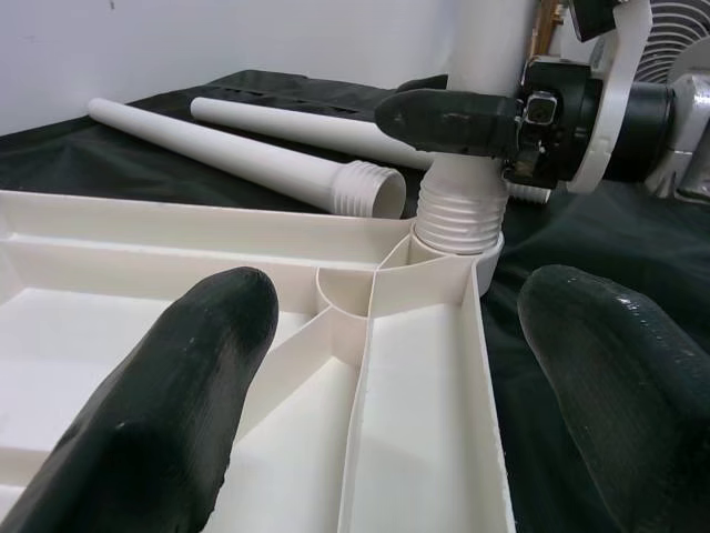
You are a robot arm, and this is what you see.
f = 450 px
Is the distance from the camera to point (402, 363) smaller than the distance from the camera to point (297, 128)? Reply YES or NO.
YES
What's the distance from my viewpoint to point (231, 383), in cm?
7.3
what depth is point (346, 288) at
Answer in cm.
24.2
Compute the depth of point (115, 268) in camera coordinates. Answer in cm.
25.5
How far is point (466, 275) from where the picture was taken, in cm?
24.2
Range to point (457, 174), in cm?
22.4
